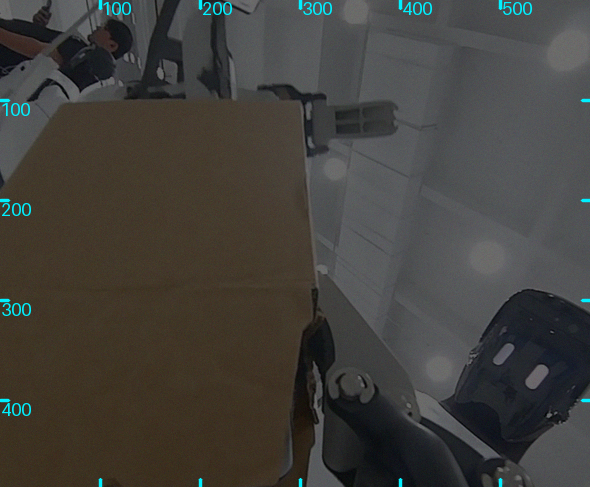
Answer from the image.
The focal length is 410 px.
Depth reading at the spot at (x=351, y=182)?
20.1ft
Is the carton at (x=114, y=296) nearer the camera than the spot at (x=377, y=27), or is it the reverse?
the carton at (x=114, y=296)
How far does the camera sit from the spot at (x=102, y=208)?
0.3ft
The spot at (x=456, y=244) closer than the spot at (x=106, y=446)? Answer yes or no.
no
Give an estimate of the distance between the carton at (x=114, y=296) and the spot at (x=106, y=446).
0.1ft
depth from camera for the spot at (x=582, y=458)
14.7ft
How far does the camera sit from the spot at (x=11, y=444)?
0.2ft
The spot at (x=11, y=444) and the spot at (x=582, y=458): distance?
20.1ft
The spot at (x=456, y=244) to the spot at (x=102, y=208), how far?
19.2ft
